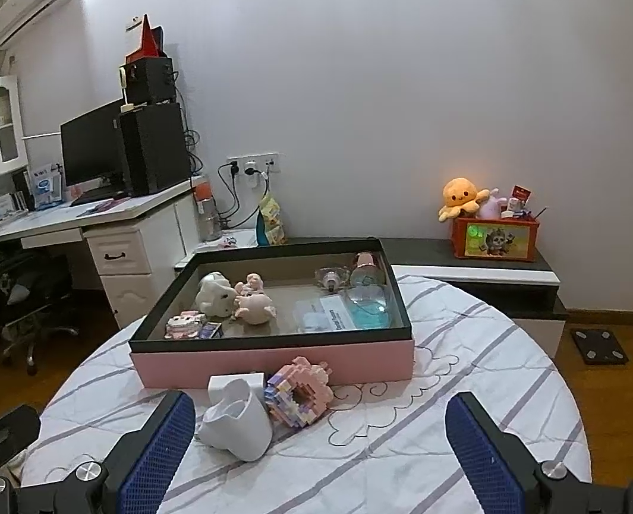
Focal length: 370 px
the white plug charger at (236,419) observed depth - 243 mm.
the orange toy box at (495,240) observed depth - 1251 mm.
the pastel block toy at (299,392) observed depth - 297 mm.
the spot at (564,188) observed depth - 1287 mm.
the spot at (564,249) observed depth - 1378 mm.
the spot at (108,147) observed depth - 1520 mm.
